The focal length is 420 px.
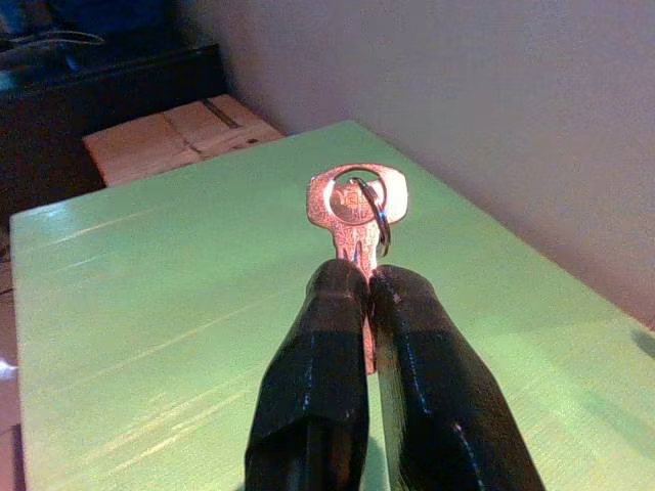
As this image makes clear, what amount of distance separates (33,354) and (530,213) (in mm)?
461

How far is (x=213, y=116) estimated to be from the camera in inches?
31.71

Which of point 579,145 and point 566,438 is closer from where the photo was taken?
point 566,438

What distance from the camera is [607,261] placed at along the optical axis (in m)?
0.374

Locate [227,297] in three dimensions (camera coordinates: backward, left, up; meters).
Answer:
(-0.359, 0.089, -0.046)

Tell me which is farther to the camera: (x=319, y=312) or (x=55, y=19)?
(x=55, y=19)

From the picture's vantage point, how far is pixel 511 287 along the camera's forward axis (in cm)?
36.9

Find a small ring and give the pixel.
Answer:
[356, 202]

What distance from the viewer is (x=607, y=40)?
295 millimetres

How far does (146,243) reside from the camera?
40.6 cm

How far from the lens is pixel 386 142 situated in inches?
21.14

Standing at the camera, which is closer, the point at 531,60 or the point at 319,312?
the point at 319,312

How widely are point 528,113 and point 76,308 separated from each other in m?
0.436

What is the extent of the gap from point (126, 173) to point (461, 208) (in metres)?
0.553

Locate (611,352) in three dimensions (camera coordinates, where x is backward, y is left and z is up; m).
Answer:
(-0.322, -0.221, -0.085)

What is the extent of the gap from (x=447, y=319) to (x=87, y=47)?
980 mm

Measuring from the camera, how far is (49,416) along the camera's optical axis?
28.2 centimetres

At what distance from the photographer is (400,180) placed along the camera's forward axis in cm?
12.4
